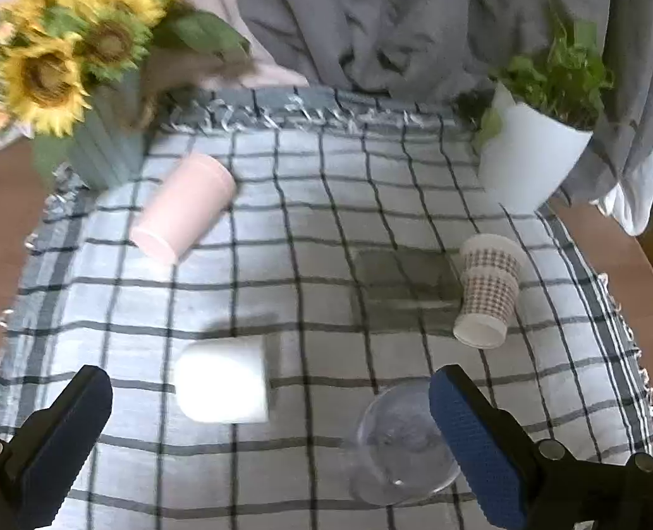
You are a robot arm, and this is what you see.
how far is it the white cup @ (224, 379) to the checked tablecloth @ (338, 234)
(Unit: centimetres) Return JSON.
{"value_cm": 22.3}

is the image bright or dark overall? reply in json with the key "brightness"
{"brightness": "bright"}

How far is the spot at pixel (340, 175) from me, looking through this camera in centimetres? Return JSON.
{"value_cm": 48.8}

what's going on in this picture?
a robot gripper is over a table where several cups are lying on a cloth, with sunflowers and a potted plant toward the back.

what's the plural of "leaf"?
the plural of "leaf" is "leaves".

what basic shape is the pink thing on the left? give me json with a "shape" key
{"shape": "cylinder"}

